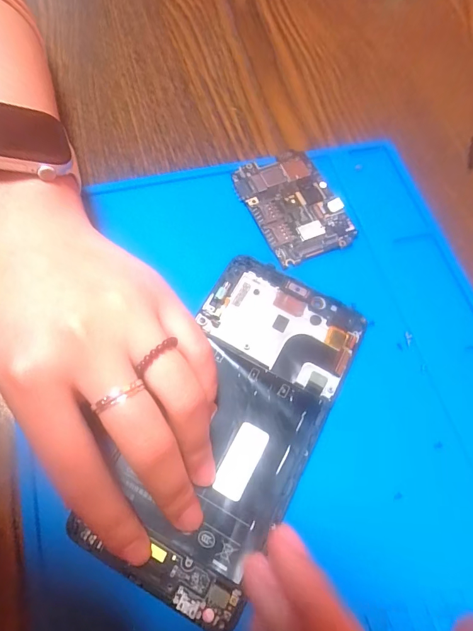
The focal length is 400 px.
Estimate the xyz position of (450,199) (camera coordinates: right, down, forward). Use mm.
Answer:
(121, -65, 246)

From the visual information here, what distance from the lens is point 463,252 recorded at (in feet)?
0.752

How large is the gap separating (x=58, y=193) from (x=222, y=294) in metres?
0.086

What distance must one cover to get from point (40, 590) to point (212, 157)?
0.232 metres

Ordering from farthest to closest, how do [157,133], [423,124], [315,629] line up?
1. [423,124]
2. [157,133]
3. [315,629]

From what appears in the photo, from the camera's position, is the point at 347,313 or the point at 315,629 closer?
the point at 315,629

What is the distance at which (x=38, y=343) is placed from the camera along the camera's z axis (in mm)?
118

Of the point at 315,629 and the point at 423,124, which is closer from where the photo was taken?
the point at 315,629

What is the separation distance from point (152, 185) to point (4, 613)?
208 mm

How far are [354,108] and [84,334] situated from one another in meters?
0.237

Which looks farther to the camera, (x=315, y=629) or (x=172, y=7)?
(x=172, y=7)

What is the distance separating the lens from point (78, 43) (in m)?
0.271

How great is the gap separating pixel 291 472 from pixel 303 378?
0.041 meters

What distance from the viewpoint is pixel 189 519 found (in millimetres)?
146

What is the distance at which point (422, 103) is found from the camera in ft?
0.921

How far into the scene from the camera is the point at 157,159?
235mm

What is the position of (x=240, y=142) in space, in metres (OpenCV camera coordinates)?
(0.001, -0.104, 0.249)

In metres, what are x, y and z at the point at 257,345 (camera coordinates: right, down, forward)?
(0.009, 0.014, 0.186)

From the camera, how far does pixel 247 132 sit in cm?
25.3

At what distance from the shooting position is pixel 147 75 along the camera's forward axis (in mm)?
262

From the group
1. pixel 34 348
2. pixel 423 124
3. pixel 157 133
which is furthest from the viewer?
pixel 423 124

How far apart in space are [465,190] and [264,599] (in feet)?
0.784

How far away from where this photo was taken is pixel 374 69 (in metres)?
0.292
